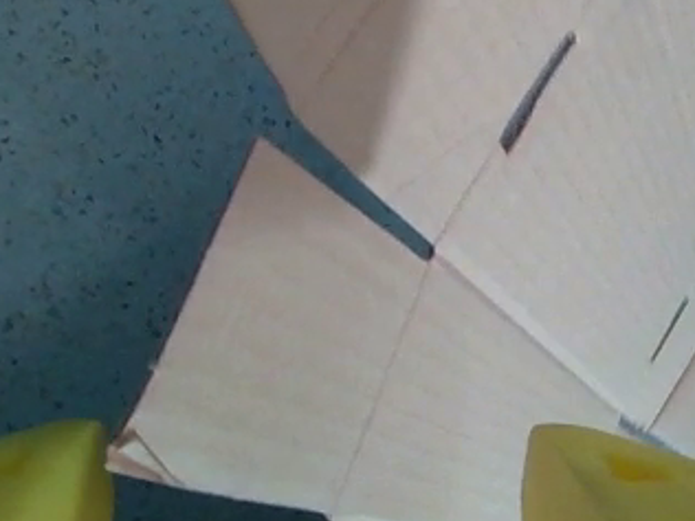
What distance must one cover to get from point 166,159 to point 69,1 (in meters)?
0.06

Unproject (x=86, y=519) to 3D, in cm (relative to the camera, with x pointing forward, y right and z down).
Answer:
(8.9, -2.6, 2.6)

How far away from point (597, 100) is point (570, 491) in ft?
0.27

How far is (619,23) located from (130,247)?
5.67 inches

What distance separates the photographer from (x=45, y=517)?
7.6 centimetres

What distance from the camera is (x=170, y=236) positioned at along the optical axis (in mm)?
242

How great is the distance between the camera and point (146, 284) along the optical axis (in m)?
0.23

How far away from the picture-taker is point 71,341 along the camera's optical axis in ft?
0.70

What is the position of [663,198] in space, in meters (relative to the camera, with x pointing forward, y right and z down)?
(0.194, 0.070, -0.014)

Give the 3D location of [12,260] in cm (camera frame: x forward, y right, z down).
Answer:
(20.9, -8.3, 0.0)

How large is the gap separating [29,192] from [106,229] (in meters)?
0.02

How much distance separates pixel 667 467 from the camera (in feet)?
0.27

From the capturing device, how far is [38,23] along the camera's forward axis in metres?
0.23

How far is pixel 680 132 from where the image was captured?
0.604ft

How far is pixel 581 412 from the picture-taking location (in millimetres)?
208

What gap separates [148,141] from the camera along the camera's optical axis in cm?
24.6
